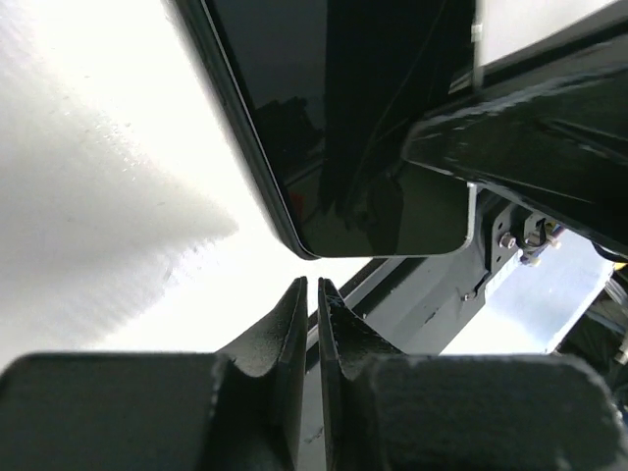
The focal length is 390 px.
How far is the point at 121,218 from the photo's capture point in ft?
0.395

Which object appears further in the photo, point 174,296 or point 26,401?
point 174,296

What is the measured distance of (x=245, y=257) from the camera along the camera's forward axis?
0.160m

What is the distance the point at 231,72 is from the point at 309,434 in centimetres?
23.1

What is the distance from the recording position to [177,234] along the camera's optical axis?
0.135 metres

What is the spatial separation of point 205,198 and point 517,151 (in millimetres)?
100

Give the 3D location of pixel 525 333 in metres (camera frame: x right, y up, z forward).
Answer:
(0.288, -0.126, 0.525)

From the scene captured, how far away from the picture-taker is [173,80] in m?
0.112

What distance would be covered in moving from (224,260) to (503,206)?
8.59 inches

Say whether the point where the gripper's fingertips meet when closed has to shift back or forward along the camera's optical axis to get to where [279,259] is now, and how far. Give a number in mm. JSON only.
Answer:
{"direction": "forward", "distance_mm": 23}

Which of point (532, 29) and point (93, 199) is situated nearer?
point (93, 199)

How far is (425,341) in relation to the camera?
0.309 meters

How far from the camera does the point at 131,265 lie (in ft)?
0.425

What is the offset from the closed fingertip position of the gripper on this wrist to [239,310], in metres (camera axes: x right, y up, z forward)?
(-0.032, -0.014, 0.022)

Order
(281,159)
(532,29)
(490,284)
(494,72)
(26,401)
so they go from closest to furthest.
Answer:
(26,401) < (494,72) < (281,159) < (532,29) < (490,284)

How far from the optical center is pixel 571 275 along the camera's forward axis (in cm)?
54.2

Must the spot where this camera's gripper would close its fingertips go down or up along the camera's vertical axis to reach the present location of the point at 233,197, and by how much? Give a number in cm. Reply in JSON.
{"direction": "up", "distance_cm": 3.3}

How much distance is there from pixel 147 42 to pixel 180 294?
8.7 centimetres

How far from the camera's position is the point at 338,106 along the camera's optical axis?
4.82 inches

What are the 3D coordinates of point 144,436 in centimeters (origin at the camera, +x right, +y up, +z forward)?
(-1.3, -1.5, 3.0)

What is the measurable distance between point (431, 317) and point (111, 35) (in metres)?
0.266

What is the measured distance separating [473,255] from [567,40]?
209 mm

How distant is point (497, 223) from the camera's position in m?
0.282

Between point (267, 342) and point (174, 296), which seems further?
point (174, 296)

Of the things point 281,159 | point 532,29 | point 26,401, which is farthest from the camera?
point 532,29

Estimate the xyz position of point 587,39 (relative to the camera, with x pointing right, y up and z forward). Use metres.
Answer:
(0.070, 0.052, 0.099)

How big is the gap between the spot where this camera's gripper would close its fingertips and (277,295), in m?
0.039
